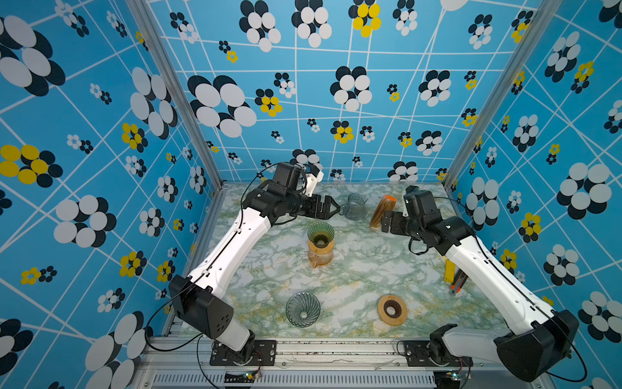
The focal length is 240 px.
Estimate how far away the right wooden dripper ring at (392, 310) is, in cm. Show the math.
Edge pixels: (377, 310), (407, 310)
True size ≈ 10.0 cm
Size in the image = 407 - 377 = 30 px
Distance = focal length × true size / size in the image = 240 × 10.0 / 30 = 80.0 cm
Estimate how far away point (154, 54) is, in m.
0.78
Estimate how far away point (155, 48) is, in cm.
76.6
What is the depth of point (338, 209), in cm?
70.0
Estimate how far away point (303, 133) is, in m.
1.06
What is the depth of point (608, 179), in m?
0.57
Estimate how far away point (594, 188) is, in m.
0.60
